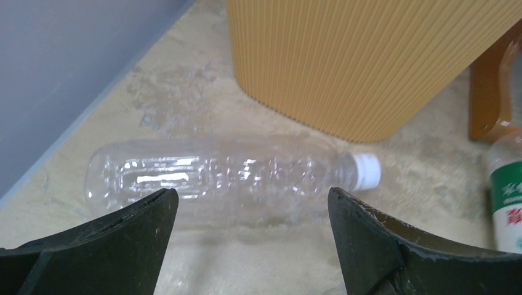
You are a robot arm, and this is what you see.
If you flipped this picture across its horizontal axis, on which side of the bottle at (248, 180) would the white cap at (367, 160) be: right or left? right
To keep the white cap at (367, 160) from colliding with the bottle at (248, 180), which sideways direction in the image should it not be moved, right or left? left
